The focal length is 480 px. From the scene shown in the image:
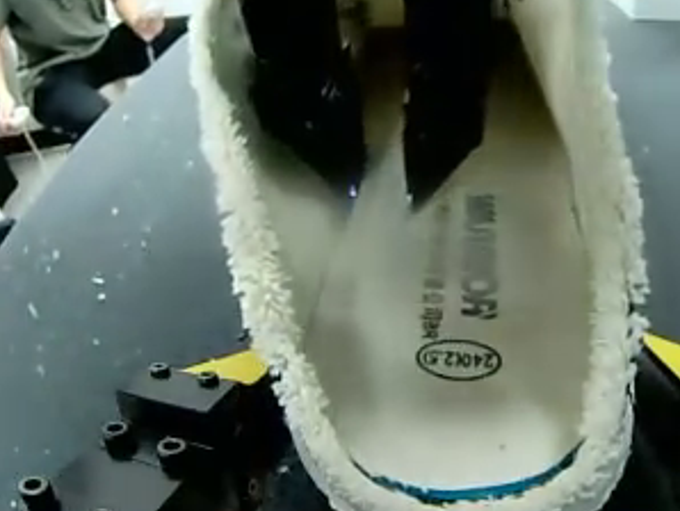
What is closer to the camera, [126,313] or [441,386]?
[441,386]

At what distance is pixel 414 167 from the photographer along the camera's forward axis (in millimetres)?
131

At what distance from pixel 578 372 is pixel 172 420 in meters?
0.078

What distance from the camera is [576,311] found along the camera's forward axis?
0.333 ft

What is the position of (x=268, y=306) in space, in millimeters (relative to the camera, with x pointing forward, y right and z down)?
(89, -14, 10)

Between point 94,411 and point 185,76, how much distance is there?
0.826ft

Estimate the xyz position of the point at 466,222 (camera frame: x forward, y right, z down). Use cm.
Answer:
(13.1, 3.5, -0.9)

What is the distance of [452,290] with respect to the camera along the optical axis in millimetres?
116

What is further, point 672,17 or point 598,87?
point 672,17

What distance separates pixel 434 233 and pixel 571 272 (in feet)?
0.127

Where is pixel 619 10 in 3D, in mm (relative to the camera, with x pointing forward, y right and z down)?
(282, 204, -183)

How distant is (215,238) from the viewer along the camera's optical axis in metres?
0.186

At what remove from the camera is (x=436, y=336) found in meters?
0.105

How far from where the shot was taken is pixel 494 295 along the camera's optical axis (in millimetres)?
112

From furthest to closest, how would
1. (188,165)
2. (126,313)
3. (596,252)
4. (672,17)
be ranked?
1. (672,17)
2. (188,165)
3. (126,313)
4. (596,252)

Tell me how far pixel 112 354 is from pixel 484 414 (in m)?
0.127

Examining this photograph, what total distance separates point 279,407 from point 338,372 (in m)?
0.014

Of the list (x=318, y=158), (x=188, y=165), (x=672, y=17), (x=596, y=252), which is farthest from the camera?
(x=672, y=17)

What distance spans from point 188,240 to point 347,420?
0.123 m

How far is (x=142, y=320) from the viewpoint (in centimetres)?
16.3

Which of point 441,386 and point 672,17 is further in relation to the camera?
point 672,17

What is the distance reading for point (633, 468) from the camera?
9.3cm

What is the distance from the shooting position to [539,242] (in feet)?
0.399
